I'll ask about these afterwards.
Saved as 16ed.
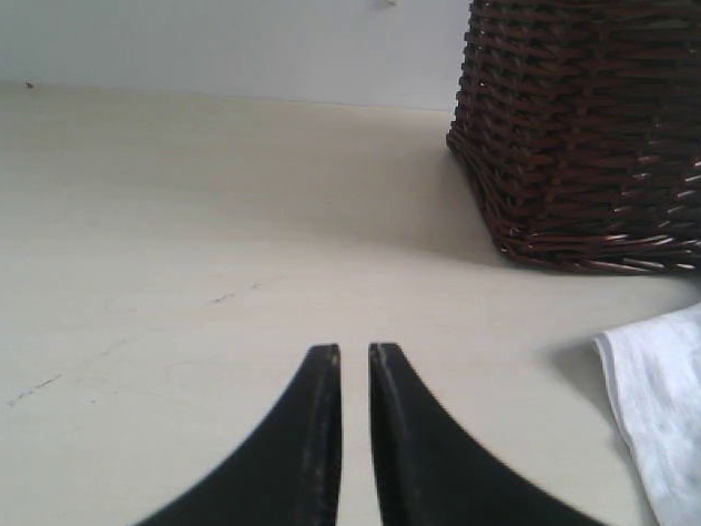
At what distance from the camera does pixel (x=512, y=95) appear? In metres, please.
0.392
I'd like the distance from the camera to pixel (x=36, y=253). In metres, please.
0.386
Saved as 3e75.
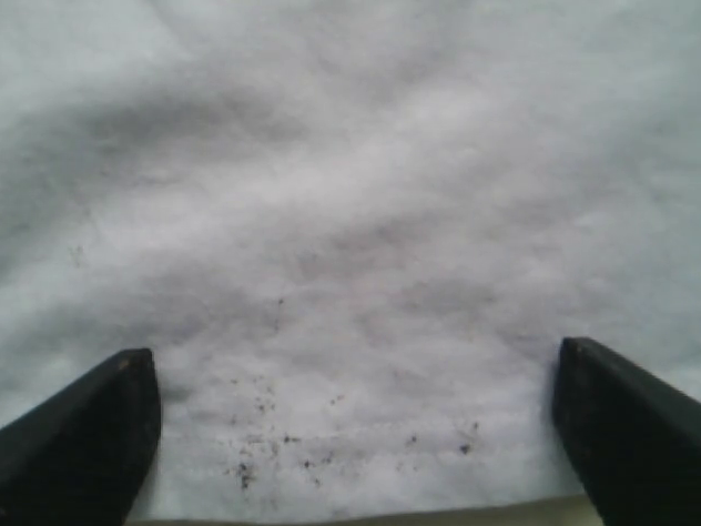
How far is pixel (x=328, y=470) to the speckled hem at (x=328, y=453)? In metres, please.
0.004
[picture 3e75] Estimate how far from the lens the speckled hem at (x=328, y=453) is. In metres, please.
0.127
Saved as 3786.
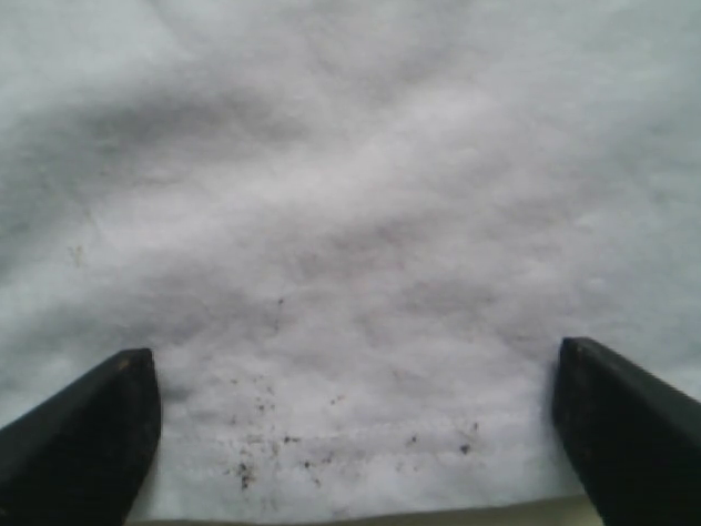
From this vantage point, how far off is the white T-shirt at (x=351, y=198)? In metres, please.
0.119
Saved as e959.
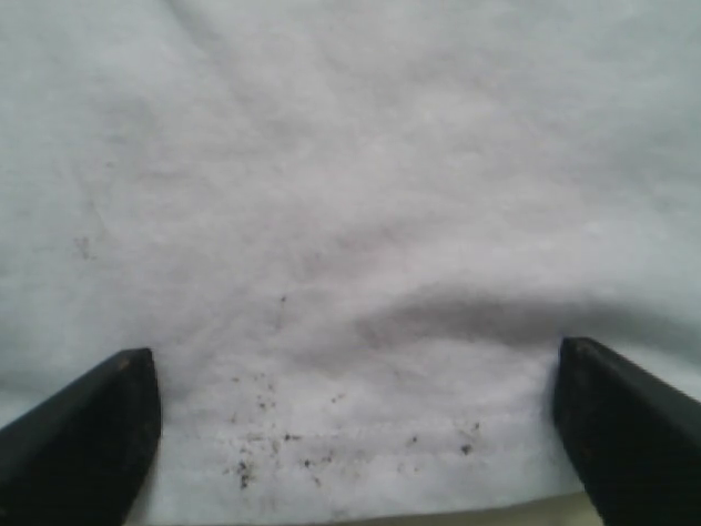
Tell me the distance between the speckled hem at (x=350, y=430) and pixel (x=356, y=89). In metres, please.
0.076
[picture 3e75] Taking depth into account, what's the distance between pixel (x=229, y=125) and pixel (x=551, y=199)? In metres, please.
0.072
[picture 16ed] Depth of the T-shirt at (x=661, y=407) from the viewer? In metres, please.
0.312
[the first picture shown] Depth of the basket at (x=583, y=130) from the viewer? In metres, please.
0.347
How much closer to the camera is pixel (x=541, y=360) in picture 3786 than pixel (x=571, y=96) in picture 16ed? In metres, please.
0.214
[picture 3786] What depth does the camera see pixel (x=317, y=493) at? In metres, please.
0.126
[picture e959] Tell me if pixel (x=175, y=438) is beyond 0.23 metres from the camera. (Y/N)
N.
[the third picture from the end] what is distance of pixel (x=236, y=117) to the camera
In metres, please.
0.116
